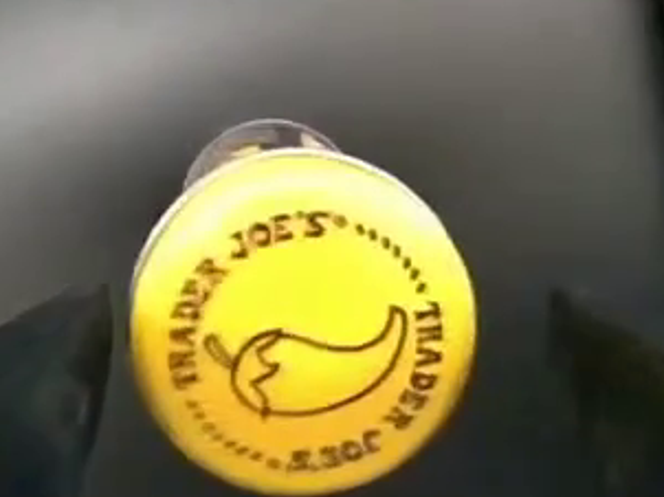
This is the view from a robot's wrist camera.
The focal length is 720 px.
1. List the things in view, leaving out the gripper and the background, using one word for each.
jar
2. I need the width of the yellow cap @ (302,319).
4.5 cm
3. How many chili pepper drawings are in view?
There is one chili pepper drawing.
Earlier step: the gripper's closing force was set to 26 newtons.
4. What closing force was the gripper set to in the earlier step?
26 newtons
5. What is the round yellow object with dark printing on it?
a jar or bottle lid
